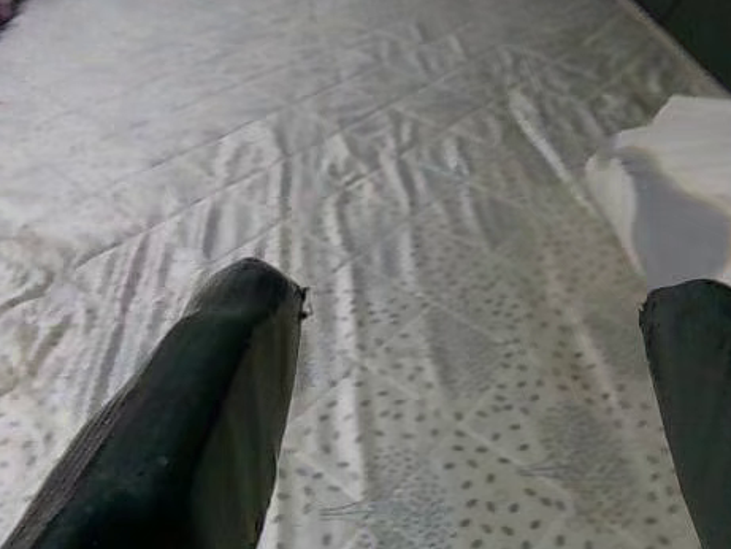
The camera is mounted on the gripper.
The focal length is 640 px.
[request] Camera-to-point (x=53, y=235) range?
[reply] 0.718 m
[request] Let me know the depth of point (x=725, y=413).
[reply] 0.076 m
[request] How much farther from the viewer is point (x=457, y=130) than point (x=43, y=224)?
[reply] 0.141 m
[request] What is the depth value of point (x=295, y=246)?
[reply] 0.698 m
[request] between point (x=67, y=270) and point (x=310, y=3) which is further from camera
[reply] point (x=310, y=3)
